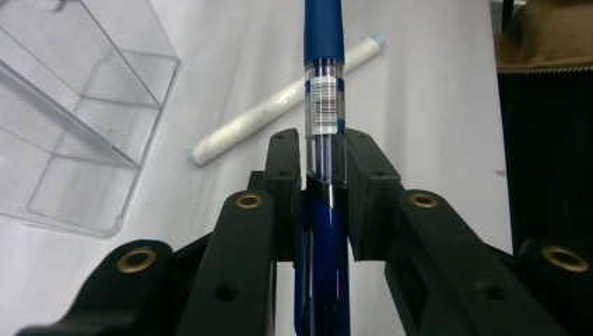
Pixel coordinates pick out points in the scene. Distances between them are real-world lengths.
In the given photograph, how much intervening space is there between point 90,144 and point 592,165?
0.898 ft

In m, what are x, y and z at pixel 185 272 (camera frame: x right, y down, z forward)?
(-0.024, 0.022, 0.064)

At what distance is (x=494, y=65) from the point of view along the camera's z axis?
20.6 cm

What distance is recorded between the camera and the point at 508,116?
219 mm

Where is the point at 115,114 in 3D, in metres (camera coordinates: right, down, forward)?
(-0.091, -0.027, 0.152)

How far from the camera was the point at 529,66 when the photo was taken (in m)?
0.222

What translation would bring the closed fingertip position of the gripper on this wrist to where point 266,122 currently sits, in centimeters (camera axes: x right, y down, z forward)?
(-2.8, -3.0, 7.4)

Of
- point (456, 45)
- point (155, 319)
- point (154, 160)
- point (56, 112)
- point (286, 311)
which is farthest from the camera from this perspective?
point (456, 45)

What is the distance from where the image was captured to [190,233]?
0.168 metres

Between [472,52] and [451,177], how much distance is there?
3.83 inches

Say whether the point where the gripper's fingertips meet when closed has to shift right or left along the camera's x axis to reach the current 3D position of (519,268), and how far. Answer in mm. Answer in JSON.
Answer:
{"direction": "right", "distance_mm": 30}

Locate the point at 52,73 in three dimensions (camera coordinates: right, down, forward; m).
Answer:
(-0.092, -0.036, 0.113)

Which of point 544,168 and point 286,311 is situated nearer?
point 286,311

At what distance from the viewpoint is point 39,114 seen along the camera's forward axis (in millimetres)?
111

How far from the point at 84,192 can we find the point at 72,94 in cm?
5.4

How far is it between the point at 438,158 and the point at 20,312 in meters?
0.241

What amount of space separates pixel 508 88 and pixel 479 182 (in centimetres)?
10.4

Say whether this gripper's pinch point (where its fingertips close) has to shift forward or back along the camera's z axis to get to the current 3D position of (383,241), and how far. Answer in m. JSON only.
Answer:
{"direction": "back", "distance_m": 0.040}

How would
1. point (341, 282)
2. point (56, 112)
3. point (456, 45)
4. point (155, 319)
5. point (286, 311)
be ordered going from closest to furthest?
1. point (155, 319)
2. point (341, 282)
3. point (56, 112)
4. point (286, 311)
5. point (456, 45)

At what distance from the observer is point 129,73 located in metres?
0.157

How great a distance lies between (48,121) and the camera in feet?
0.378

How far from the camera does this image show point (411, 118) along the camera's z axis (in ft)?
0.630

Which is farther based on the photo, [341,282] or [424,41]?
[424,41]

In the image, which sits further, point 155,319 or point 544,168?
point 544,168

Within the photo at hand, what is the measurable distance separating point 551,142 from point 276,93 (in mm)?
179

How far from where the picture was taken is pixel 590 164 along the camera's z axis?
0.179 meters

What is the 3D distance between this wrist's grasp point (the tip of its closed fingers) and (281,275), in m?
0.073
